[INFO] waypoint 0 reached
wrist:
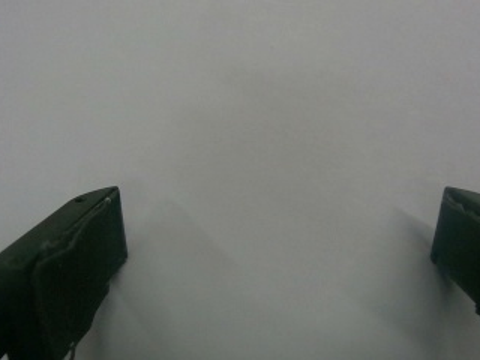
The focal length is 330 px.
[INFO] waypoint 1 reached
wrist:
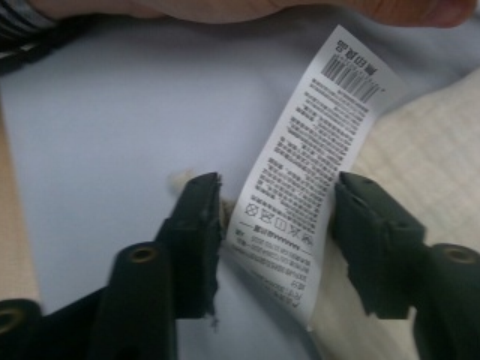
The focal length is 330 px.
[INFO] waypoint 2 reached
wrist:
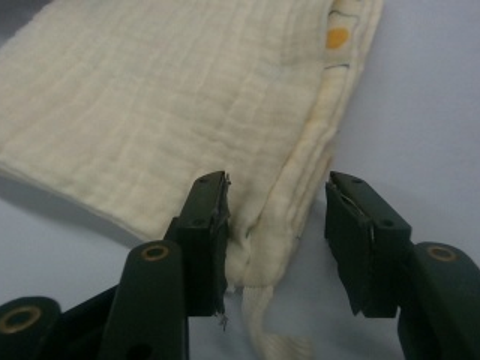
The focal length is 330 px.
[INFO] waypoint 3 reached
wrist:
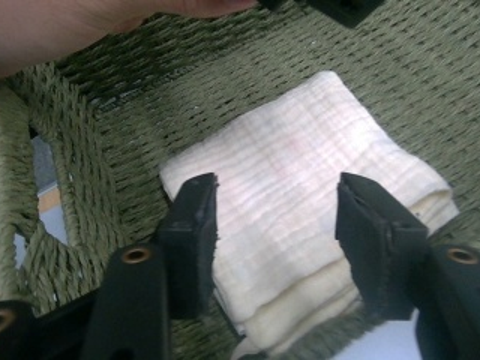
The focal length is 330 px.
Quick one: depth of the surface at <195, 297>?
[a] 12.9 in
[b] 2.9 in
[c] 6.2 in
b
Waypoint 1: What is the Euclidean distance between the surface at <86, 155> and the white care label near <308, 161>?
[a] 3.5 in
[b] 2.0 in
a
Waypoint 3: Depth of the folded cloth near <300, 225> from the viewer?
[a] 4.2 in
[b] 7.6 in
b
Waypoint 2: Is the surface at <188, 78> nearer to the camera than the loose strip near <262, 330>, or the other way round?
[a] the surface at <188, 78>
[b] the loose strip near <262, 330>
b
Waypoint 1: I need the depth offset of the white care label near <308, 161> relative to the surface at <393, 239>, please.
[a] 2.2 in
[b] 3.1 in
a
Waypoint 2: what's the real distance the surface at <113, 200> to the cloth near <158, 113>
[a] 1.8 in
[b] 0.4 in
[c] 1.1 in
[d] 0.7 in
a
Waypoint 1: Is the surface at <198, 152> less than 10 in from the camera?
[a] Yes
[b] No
a
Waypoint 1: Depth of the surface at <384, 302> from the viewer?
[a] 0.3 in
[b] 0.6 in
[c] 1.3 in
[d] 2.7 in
d
